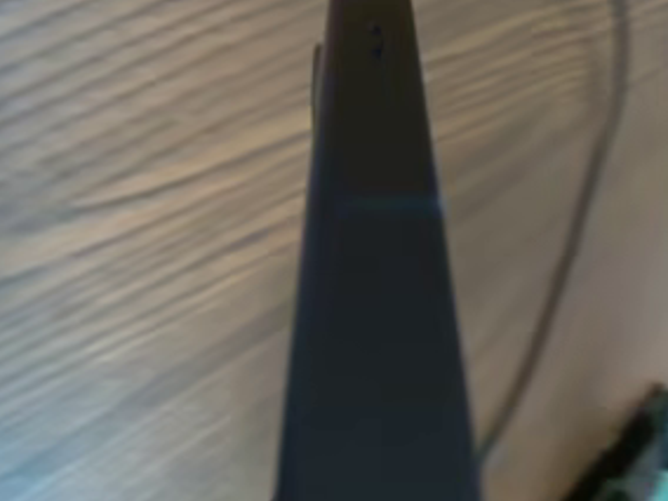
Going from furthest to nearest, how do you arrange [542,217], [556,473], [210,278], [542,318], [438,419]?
1. [556,473]
2. [542,318]
3. [542,217]
4. [210,278]
5. [438,419]

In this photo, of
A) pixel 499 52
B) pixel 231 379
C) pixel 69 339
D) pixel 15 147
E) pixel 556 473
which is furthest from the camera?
pixel 556 473

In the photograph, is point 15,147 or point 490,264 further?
point 490,264

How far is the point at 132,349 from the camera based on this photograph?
26.5cm

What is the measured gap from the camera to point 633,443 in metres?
0.621

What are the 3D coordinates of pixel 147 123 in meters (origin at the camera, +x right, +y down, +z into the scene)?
(-0.059, -0.040, 0.245)

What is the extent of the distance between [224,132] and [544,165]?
222 mm

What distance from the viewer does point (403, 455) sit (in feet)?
0.220

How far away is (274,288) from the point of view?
0.303 m

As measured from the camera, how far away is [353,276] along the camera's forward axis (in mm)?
83

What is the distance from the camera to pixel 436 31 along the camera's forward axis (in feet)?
1.082

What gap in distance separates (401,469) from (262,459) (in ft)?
0.881

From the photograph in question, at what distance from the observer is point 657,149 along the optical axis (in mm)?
529

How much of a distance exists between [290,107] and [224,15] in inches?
1.72

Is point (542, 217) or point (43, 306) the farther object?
point (542, 217)

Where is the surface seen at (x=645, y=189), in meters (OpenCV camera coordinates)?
(0.224, -0.044, 0.534)

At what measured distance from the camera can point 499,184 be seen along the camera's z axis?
397 millimetres

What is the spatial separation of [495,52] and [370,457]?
326mm

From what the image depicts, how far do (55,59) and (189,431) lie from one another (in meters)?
0.143

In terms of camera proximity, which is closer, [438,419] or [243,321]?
[438,419]

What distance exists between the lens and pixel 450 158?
361 millimetres

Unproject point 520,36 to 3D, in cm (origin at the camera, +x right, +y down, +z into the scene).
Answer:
(9.4, -10.8, 37.6)

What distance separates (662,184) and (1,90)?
477mm
